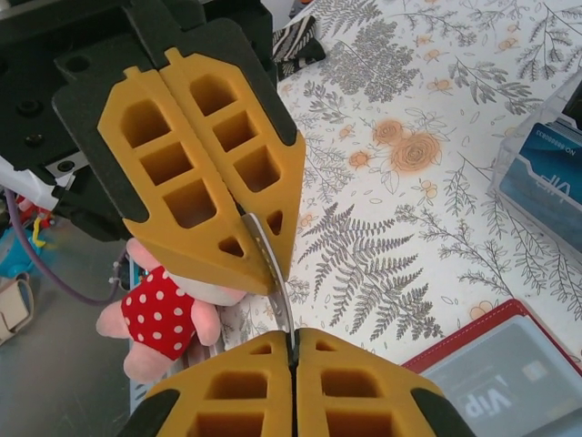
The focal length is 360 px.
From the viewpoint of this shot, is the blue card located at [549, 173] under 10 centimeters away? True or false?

False

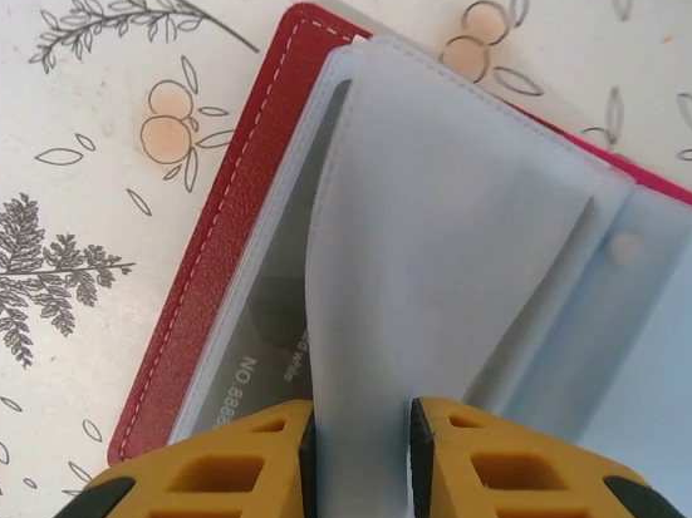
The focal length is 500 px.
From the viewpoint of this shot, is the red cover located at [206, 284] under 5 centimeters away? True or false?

False

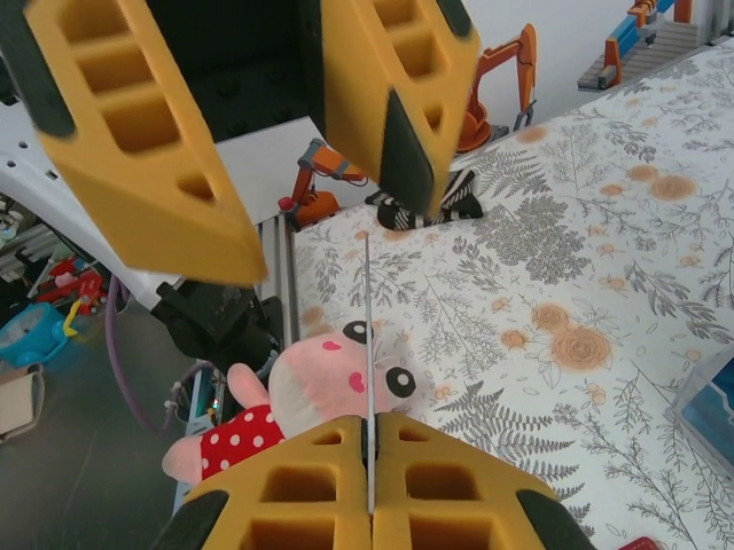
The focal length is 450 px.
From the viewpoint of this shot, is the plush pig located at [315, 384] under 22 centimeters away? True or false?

False

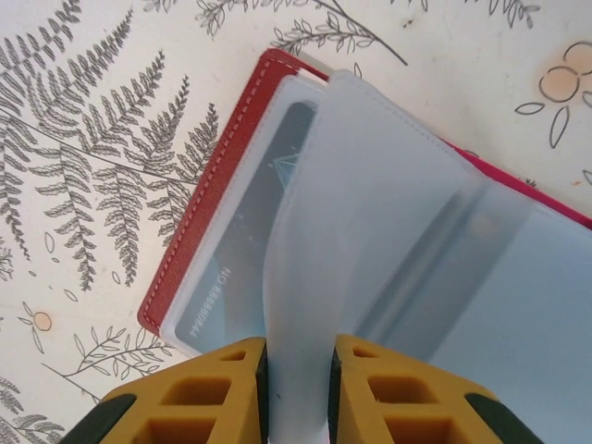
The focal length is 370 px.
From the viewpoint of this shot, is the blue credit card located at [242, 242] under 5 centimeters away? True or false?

False

